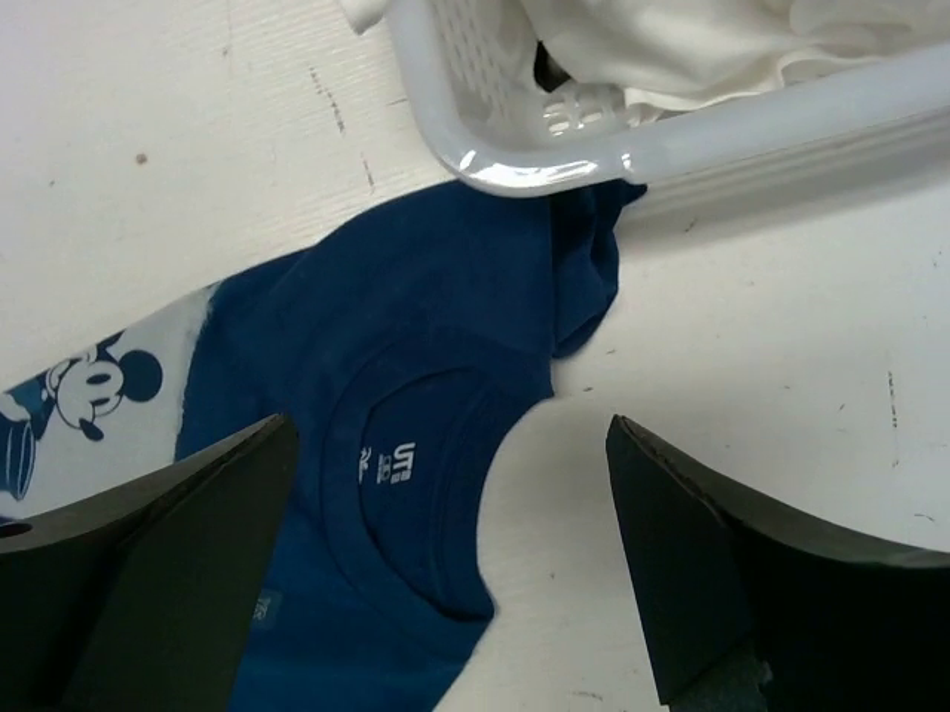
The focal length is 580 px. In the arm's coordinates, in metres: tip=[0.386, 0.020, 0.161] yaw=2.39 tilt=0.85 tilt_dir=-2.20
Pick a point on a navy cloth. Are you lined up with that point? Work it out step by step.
Navy cloth: at (404, 337)
Spot straight below the gripper: (503, 386)
Offset right in the picture: about -0.047 m
Offset up in the picture: about 0.024 m
Picture right, in the arm's axes = (cos(yaw), sin(yaw)) = (cos(2.39), sin(2.39)) = (-0.731, 0.683)
Picture up, in the arm's axes = (-sin(yaw), cos(yaw)) = (-0.683, -0.731)
Move = offset right * picture right + offset up * picture up = -0.047 * (-0.731, 0.683) + 0.024 * (-0.683, -0.731) = (0.018, -0.050) m
Goal = tip + move = (0.386, 0.020) + (0.018, -0.050) = (0.404, -0.030) m
Length of the move = sqrt(0.018^2 + (-0.050)^2) = 0.053 m
Lined up (within 0.02 m)? 0.053 >= 0.02, so no
